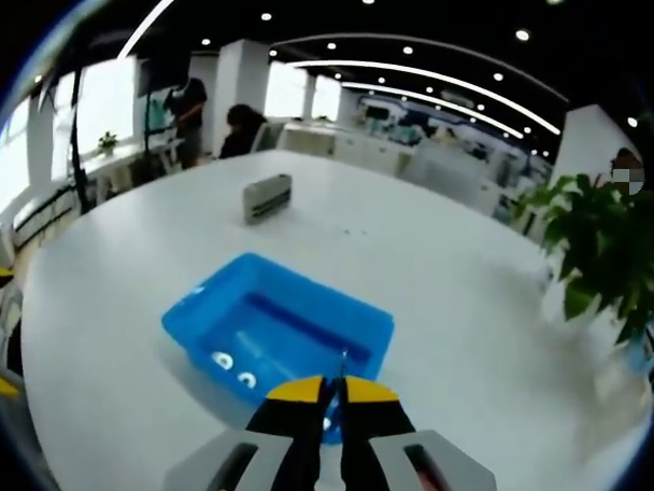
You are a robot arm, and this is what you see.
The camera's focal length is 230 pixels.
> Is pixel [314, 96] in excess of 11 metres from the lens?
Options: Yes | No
No
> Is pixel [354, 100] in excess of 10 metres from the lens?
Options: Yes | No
No
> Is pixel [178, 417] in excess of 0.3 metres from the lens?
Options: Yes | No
No
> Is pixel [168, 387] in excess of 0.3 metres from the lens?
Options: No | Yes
No
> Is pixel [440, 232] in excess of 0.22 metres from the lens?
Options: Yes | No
Yes
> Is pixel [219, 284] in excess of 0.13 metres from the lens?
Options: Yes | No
Yes
